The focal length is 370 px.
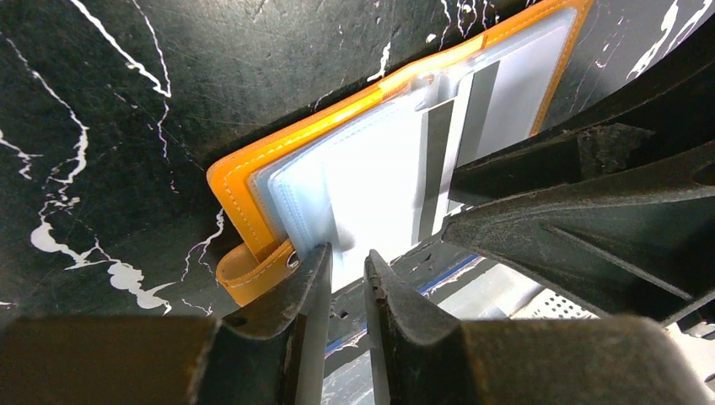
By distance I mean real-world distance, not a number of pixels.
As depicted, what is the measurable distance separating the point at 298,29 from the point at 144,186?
0.185 ft

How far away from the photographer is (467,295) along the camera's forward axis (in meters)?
0.395

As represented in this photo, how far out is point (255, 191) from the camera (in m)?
0.105

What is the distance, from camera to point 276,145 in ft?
0.337

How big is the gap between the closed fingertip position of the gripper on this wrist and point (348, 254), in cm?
0.6

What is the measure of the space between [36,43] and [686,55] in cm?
18.2

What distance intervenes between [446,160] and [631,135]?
0.066 metres

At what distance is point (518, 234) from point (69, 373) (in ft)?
0.434

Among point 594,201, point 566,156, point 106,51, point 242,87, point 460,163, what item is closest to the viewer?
point 106,51

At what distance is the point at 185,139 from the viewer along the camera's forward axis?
0.092 m

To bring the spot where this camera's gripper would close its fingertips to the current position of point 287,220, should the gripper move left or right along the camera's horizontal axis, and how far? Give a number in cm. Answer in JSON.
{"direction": "left", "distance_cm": 1.8}

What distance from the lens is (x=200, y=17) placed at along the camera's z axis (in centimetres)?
7.6

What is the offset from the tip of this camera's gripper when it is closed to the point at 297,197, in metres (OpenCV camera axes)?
(-0.014, -0.020, -0.037)

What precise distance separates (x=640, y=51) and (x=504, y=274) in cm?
28.1

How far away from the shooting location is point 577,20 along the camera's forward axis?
151mm

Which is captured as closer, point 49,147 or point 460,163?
point 49,147

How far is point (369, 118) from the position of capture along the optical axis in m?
0.111

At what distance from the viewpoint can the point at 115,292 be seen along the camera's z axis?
0.112 metres

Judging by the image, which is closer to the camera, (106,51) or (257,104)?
(106,51)

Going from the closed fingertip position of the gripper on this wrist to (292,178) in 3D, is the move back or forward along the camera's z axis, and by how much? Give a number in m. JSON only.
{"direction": "back", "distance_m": 0.043}

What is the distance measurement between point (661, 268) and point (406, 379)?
0.114 m

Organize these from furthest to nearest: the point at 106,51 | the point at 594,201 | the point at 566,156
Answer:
the point at 566,156 > the point at 594,201 > the point at 106,51

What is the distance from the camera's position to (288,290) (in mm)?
93

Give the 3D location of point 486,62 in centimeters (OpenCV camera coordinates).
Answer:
(4.7, -5.0, 12.6)

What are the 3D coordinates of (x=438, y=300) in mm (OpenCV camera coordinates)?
(81, 88, 340)

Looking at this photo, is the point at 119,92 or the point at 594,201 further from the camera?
the point at 594,201

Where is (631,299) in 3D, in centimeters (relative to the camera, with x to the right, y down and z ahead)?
(10.3, 3.4, 13.2)
